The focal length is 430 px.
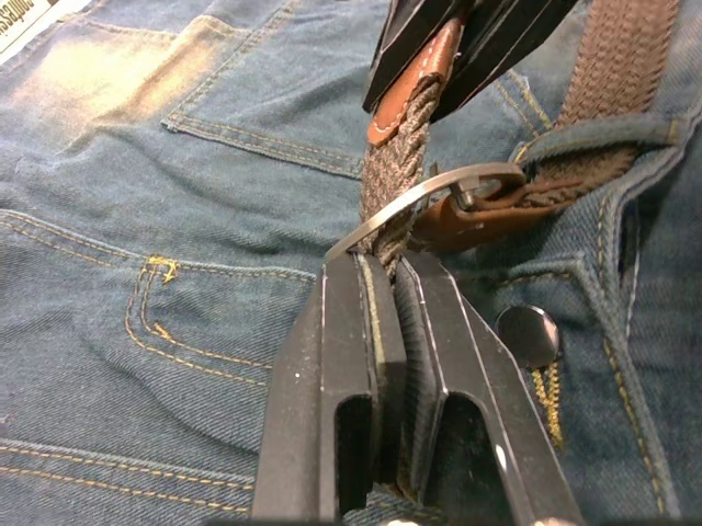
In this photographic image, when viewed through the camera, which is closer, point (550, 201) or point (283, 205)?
point (550, 201)

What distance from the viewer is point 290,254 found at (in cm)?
17.8

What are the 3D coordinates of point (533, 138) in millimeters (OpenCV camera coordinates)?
(77, -50, 176)

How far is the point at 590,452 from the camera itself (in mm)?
98

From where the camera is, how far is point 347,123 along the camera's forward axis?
222 mm

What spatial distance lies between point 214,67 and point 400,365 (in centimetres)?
28.1

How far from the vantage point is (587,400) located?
0.10m

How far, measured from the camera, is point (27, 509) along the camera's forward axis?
0.473 ft

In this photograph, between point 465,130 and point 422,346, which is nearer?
point 422,346

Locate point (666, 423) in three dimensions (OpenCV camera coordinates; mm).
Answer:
(78, 40, 103)

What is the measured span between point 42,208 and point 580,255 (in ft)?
0.80

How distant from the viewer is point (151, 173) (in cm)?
22.8

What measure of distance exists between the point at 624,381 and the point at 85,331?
0.19 metres

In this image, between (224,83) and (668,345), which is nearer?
(668,345)

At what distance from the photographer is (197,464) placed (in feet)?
0.46

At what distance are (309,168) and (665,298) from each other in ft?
0.50

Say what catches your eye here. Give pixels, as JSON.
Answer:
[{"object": "buckle", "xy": [439, 192]}]

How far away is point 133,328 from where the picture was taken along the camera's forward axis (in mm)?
173
